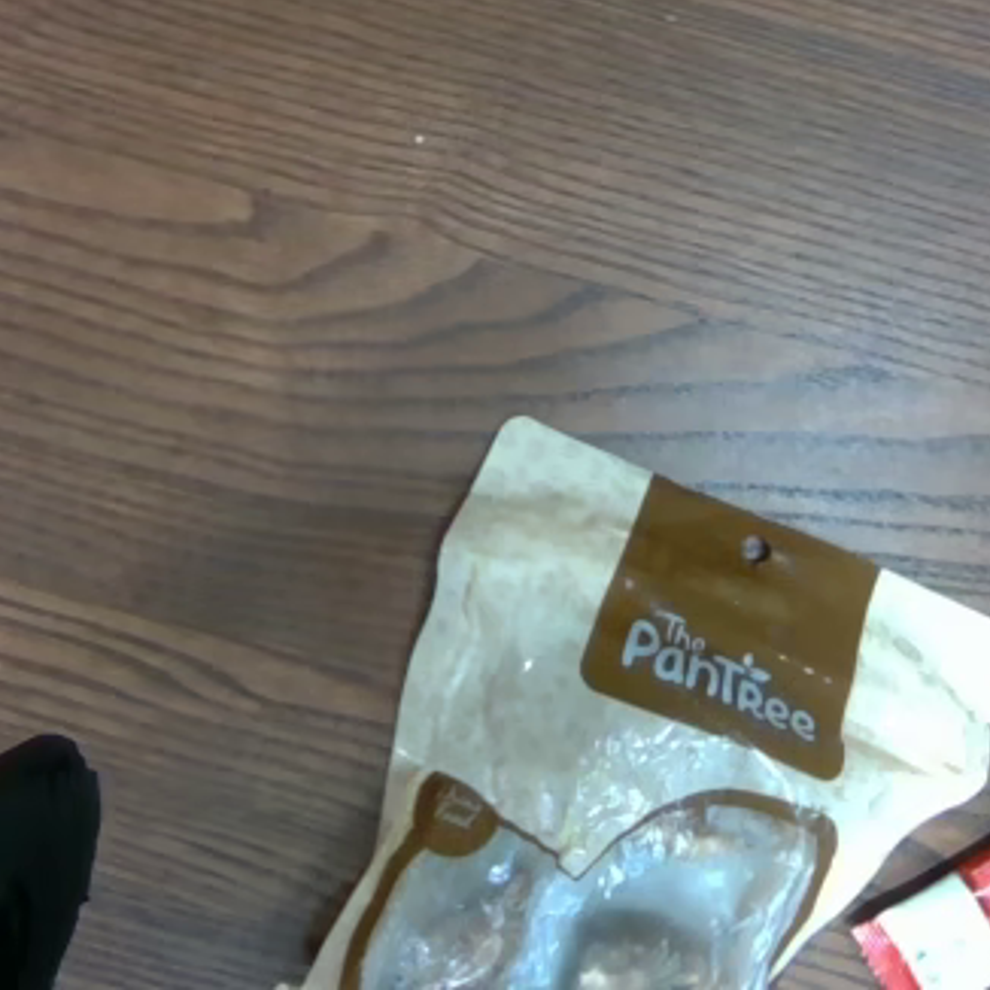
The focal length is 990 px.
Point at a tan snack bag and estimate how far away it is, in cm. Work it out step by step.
Pixel: (699, 703)
Opposite edges: (402, 699), (889, 851)
Size in pixels = √((889 - 402)² + (851 - 699)²) = 510 px
Real size ≈ 13.6 cm
Depth = focal length × real size / size in pixels = 990 × 13.6 / 510 = 26.4 cm
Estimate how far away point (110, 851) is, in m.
0.27
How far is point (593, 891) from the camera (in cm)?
25.3
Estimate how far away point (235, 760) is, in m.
0.27
